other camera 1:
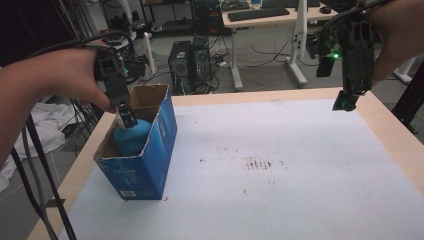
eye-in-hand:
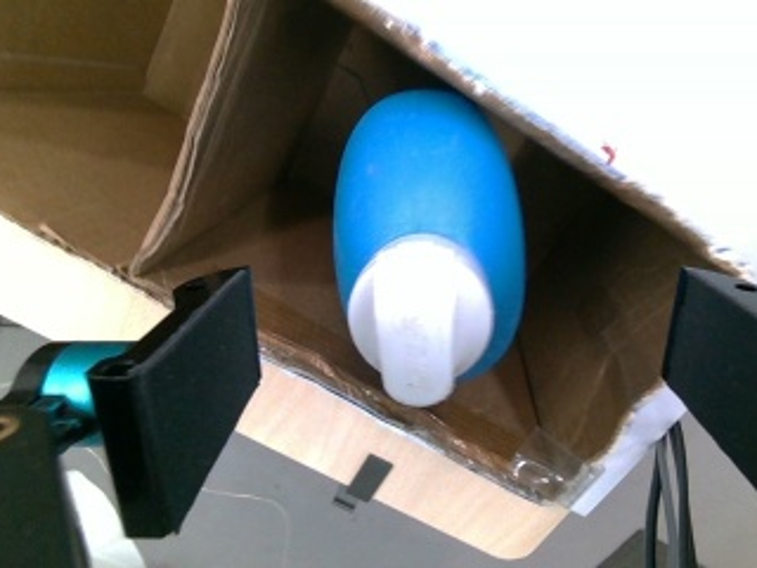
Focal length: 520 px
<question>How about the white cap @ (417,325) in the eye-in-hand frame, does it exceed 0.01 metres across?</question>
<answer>yes</answer>
